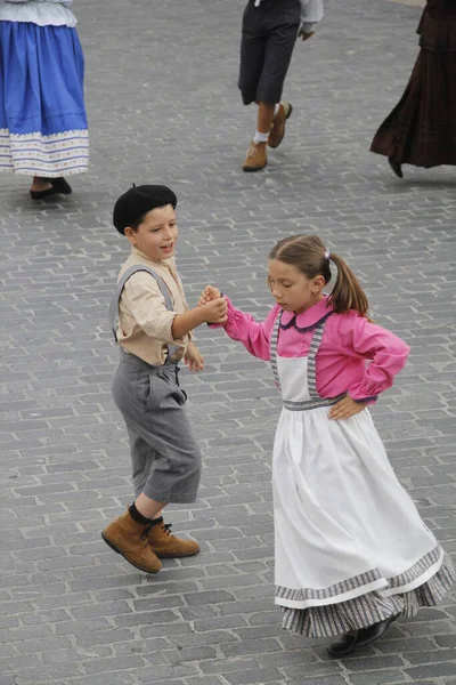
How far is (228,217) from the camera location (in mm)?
18541

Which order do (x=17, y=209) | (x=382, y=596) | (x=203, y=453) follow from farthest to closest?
(x=17, y=209)
(x=203, y=453)
(x=382, y=596)

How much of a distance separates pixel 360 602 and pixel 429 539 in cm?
44

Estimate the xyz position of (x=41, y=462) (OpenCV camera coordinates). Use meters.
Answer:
(-0.81, 0.52, 11.90)

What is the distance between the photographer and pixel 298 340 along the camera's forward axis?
29.0ft

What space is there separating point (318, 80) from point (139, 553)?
1634 cm

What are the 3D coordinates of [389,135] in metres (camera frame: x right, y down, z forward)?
(1.17, -1.50, 19.95)

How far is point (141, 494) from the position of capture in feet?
32.7

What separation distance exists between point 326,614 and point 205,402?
445 centimetres

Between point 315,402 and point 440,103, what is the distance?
10785 mm

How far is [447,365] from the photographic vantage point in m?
13.9

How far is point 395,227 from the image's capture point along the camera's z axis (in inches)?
713

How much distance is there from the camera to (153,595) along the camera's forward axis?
9.88 m

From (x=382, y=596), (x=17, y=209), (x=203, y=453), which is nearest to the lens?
(x=382, y=596)

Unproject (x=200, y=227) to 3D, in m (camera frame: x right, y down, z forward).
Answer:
(-0.18, -0.75, 18.14)

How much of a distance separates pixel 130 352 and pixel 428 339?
198 inches

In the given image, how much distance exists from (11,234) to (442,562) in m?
9.25

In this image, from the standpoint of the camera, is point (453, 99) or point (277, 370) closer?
point (277, 370)

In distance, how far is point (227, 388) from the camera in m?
13.4

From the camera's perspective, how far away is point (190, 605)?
31.9ft

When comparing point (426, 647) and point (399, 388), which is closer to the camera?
point (426, 647)

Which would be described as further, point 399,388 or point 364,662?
point 399,388

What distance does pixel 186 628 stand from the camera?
9412mm
